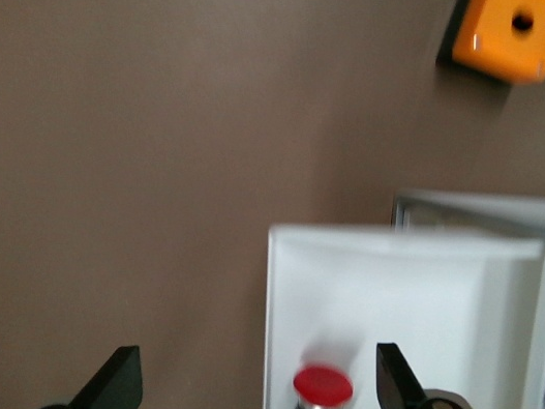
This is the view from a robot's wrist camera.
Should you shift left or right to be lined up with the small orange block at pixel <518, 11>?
right

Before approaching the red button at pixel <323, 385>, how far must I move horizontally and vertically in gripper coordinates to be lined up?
3.5 cm right, 6.4 cm down

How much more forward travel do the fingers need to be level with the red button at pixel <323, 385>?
8.1 cm

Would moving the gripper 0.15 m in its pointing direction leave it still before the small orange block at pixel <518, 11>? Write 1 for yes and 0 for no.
1

